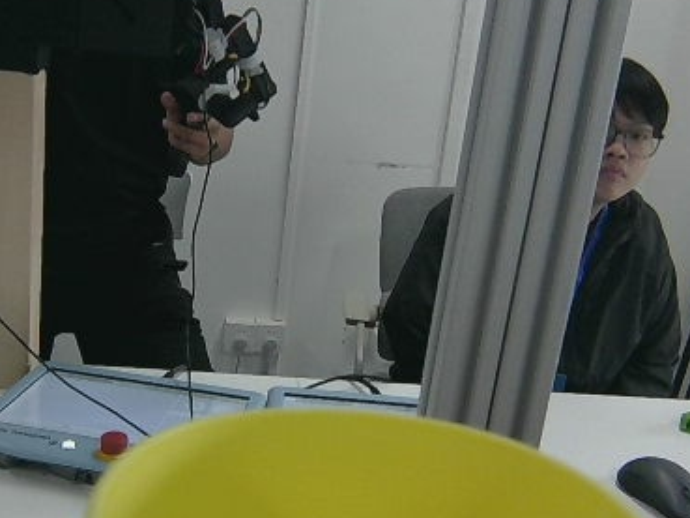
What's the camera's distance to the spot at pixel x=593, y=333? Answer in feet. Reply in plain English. Along the camera's viewing axis, the spot at pixel x=593, y=333 is 5.3 feet out.
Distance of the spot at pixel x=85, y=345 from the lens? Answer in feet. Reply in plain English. From where the picture was taken, the spot at pixel x=85, y=345 is about 4.5 feet away.
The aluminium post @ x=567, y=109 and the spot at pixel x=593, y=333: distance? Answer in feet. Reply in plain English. The straight-line distance between the aluminium post @ x=567, y=109 and the spot at pixel x=593, y=333 is 4.1 feet.
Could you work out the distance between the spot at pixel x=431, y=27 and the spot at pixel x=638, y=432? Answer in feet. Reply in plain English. Between the spot at pixel x=431, y=27 and the spot at pixel x=638, y=432, the distance is 4.2 feet.
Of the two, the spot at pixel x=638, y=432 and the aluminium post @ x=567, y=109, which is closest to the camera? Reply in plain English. Out of the spot at pixel x=638, y=432 and the aluminium post @ x=567, y=109, closest to the camera is the aluminium post @ x=567, y=109.
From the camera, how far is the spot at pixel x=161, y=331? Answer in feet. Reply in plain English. The spot at pixel x=161, y=331 sits 4.5 feet from the camera.
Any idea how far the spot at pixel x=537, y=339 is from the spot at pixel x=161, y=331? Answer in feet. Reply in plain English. The straight-line distance between the spot at pixel x=537, y=339 and the spot at pixel x=161, y=331 is 3.3 feet.
